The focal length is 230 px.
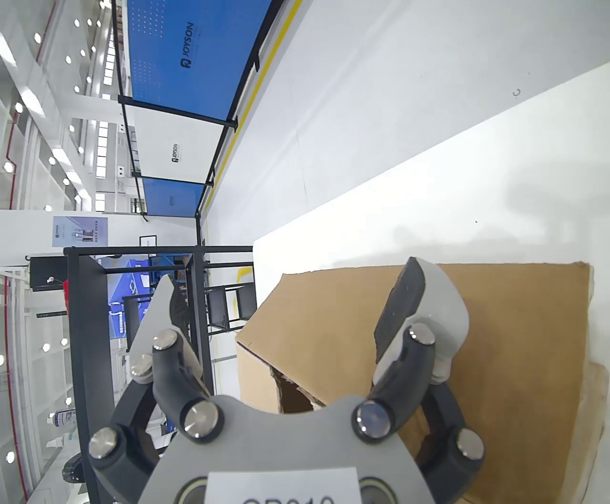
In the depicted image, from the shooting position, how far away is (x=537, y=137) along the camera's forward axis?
6.25 inches

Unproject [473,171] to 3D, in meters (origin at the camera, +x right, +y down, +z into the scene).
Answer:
(0.157, -0.072, 0.200)

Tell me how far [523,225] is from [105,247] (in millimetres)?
821

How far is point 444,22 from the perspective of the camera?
0.766 metres

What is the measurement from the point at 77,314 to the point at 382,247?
76.7 cm

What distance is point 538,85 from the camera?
568mm

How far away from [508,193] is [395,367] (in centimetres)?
19.7

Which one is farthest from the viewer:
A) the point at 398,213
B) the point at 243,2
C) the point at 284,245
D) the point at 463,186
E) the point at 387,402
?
the point at 243,2

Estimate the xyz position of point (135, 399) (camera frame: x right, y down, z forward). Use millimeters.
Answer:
(-53, 48, 73)

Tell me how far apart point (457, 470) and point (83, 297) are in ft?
2.825

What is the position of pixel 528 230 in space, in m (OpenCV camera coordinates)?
(0.178, -0.017, 0.169)

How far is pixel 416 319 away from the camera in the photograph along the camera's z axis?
0.078m

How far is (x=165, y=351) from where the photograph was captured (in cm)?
7.7

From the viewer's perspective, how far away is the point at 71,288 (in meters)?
0.580

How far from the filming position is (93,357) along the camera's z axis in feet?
2.146

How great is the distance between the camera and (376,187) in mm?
296

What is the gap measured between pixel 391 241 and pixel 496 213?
0.365ft

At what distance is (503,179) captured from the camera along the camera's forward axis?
18.1 cm

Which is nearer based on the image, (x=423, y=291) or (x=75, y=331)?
(x=423, y=291)

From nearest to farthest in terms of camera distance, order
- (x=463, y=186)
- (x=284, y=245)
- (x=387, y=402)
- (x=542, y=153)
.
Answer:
1. (x=387, y=402)
2. (x=542, y=153)
3. (x=463, y=186)
4. (x=284, y=245)

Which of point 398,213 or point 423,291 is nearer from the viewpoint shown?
point 423,291

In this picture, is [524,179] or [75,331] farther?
[75,331]
